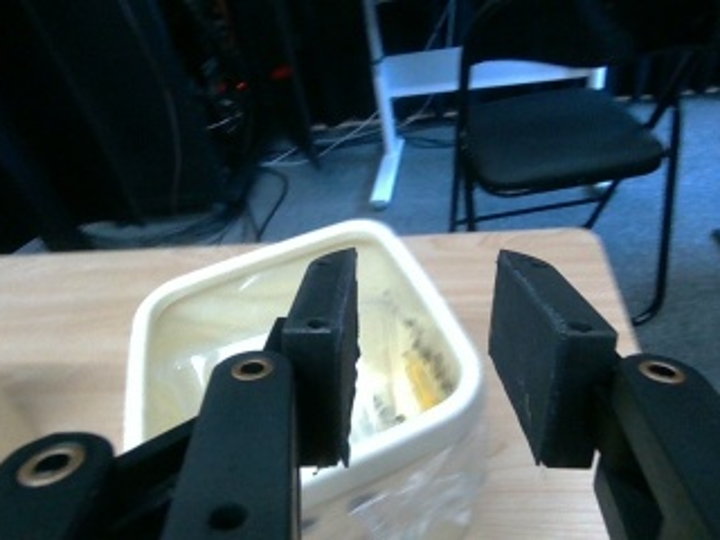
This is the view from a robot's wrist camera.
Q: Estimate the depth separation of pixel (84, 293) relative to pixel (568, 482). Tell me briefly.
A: 0.27 meters farther.
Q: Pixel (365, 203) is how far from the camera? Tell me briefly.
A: Somewhere near 1.79 meters.
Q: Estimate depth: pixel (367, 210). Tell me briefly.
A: Approximately 1.75 meters.
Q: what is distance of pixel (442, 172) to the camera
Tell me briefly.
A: It's about 1.86 meters away.
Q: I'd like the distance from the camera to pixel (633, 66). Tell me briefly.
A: 1.89 meters, roughly.
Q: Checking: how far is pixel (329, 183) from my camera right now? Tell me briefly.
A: 1.95 meters, roughly.
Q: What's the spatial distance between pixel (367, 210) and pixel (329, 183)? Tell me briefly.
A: About 0.28 meters, straight-line.
